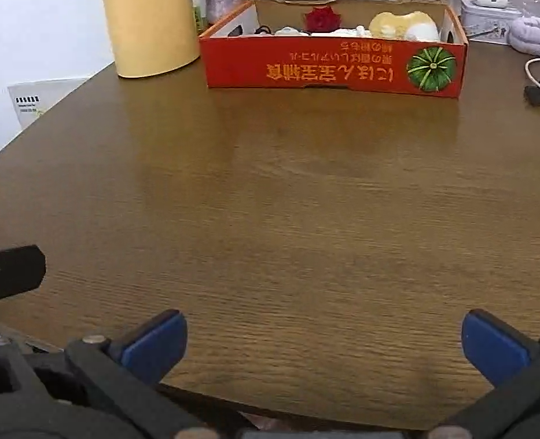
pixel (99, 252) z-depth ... 329 millimetres.
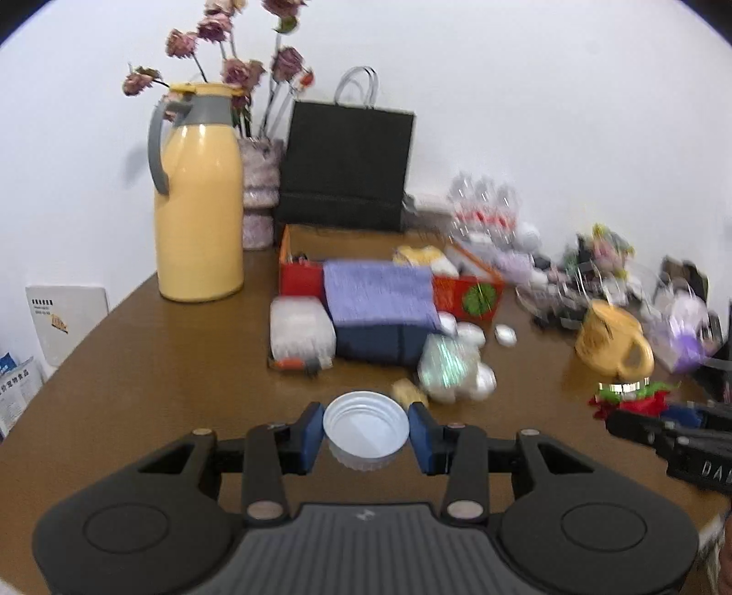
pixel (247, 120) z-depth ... 541 millimetres.
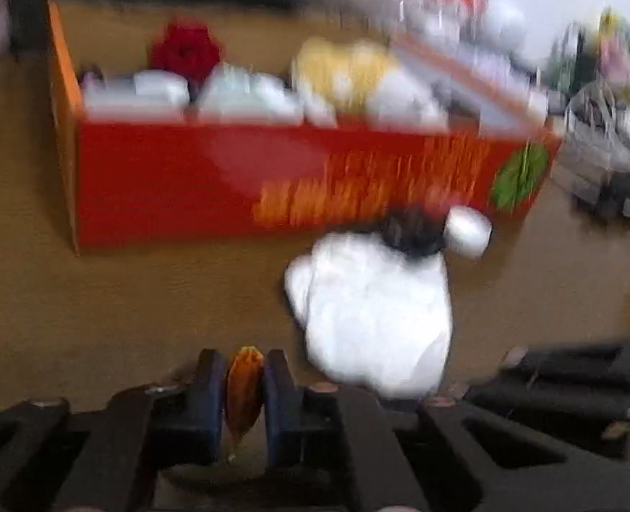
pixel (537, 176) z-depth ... 361 millimetres.
